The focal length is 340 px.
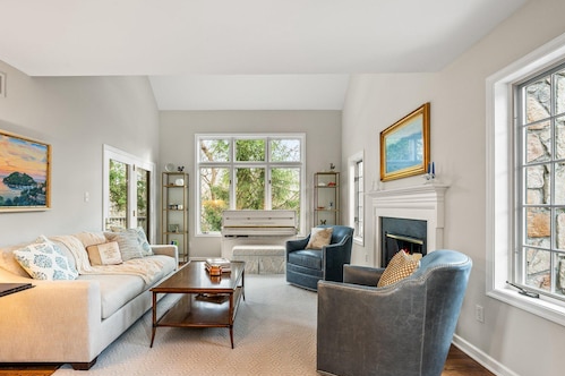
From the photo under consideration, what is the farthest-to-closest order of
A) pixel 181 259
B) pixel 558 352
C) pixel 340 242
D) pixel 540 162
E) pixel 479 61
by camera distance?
1. pixel 181 259
2. pixel 340 242
3. pixel 479 61
4. pixel 540 162
5. pixel 558 352

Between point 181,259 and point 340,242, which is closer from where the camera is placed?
point 340,242

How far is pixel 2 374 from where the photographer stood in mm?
2075

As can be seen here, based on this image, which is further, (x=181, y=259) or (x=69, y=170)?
(x=181, y=259)

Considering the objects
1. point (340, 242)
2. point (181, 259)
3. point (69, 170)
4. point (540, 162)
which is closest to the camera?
point (540, 162)

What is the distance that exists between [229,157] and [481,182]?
16.2ft

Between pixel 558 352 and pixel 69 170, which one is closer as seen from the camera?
pixel 558 352

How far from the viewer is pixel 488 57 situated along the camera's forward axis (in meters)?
2.60

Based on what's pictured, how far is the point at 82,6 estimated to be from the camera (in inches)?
80.4

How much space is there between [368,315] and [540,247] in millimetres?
1182

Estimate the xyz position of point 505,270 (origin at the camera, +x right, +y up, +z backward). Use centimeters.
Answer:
(152, -57, -246)

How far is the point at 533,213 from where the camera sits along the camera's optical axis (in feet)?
7.66

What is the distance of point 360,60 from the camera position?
2995 millimetres

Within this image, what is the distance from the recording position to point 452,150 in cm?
304

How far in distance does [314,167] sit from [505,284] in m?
4.63

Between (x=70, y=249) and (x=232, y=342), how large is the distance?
1921 millimetres

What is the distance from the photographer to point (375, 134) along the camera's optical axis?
4.98 meters

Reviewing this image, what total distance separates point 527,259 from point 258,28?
2387mm

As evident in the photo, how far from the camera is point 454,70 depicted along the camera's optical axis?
303 centimetres

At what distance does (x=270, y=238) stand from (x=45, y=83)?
14.0 feet

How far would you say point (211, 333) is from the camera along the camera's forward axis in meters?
2.92

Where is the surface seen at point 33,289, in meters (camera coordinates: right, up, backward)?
(-1.72, -0.70, -2.17)

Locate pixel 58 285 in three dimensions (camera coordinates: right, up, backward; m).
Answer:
(-1.56, -0.68, -2.20)
